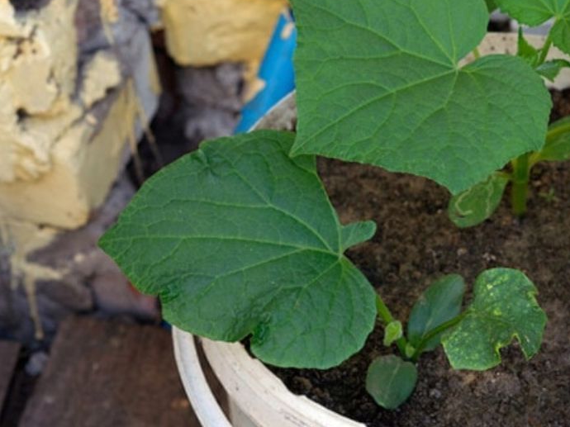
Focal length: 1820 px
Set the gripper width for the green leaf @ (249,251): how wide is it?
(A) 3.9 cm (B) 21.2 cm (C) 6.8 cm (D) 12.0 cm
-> D
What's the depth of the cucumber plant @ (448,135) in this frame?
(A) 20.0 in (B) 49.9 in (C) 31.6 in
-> C
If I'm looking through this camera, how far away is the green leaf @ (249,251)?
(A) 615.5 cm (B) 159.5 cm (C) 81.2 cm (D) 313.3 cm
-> C
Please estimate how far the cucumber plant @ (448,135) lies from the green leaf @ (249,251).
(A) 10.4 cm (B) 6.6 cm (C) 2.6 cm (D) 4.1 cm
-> A
